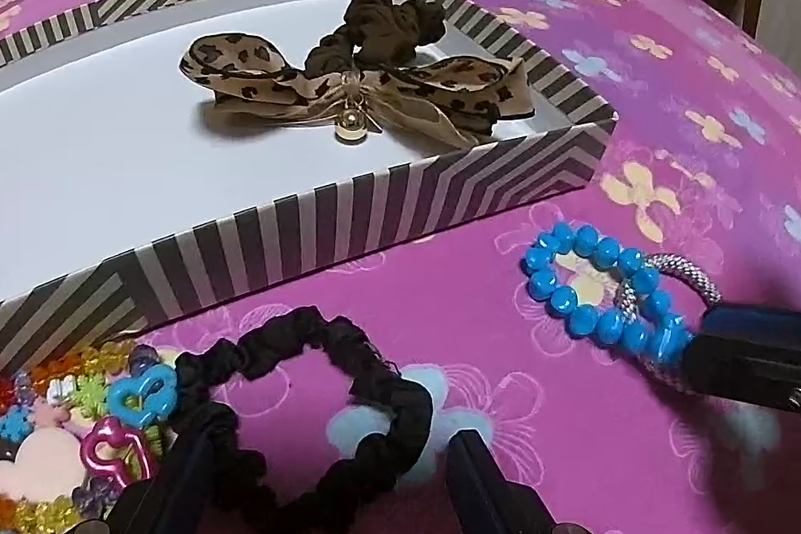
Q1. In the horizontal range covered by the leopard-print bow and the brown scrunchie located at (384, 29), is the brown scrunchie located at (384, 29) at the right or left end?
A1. right

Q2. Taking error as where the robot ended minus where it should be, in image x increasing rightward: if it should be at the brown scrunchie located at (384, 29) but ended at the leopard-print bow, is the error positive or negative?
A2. negative

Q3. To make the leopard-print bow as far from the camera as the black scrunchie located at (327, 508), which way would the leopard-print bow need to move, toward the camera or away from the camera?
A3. toward the camera

